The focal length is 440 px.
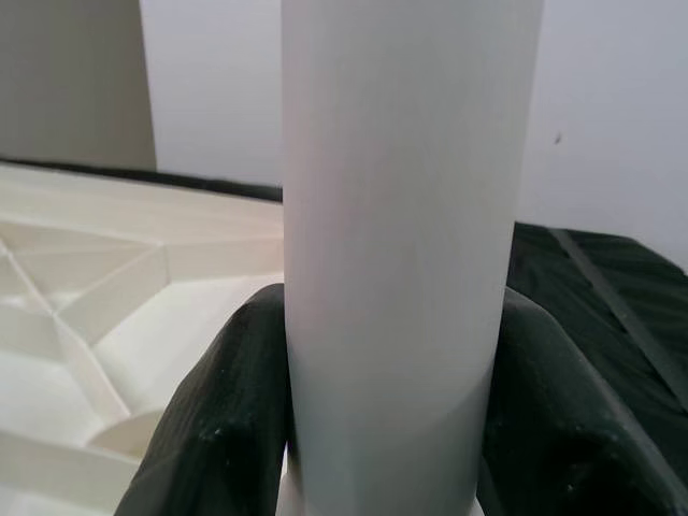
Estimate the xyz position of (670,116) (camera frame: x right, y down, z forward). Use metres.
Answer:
(0.299, -0.126, 0.397)

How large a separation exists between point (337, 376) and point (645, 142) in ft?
1.52

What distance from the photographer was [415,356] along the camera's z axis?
0.06 meters

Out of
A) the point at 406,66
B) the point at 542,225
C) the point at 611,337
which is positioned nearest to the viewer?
the point at 406,66

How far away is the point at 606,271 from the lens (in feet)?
1.30

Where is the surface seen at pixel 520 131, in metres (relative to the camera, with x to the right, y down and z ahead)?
(0.025, -0.017, 0.060)

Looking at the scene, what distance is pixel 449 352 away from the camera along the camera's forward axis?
61mm

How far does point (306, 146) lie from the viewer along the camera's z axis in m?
0.06

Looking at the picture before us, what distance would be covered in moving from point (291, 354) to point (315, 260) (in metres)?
0.02

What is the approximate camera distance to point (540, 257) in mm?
413

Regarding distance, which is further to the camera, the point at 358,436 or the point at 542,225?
the point at 542,225

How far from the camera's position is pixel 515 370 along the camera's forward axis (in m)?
0.06

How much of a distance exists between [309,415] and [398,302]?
25 millimetres

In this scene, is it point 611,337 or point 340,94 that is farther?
point 611,337

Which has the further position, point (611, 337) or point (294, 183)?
point (611, 337)

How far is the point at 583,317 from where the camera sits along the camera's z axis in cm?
31.3

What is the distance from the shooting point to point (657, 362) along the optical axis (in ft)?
0.87

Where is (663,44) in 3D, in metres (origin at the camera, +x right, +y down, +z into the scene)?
(0.281, -0.184, 0.382)

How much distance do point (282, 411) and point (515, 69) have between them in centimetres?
6.0

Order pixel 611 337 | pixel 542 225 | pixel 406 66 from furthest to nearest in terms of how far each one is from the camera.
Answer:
pixel 542 225 > pixel 611 337 > pixel 406 66

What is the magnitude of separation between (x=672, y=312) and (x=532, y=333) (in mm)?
350

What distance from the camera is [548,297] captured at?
1.116 feet
